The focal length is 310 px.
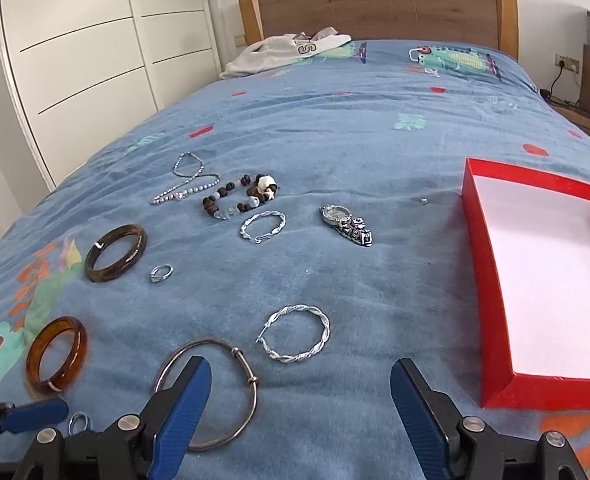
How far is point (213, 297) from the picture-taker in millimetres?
202

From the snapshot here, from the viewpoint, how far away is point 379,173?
0.966ft

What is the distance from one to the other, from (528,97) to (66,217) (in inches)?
48.24

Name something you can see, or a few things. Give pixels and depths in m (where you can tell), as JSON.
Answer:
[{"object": "watch", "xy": [346, 223], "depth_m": 0.237}, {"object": "twisted silver hoop", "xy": [322, 328]}, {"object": "thin silver bangle", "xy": [253, 381]}, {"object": "open red box", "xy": [583, 390]}]

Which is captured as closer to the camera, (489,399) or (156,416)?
(156,416)

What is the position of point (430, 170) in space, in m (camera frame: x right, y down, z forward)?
(0.139, -0.075, 0.291)

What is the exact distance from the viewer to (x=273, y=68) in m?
1.211

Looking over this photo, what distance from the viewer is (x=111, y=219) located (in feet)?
1.071

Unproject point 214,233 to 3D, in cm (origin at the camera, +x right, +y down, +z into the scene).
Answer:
(-7.0, -0.7, 26.2)

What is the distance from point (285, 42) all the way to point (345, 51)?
29.1cm

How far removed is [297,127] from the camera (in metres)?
0.435

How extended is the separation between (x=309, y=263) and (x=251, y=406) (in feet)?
0.339

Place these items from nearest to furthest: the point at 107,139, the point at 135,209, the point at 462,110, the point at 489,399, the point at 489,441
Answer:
the point at 489,441, the point at 489,399, the point at 135,209, the point at 462,110, the point at 107,139

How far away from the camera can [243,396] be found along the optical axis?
145mm

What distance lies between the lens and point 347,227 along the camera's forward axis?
0.770 ft

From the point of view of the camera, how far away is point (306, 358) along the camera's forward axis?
6.06 inches

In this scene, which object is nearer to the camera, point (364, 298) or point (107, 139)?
point (364, 298)
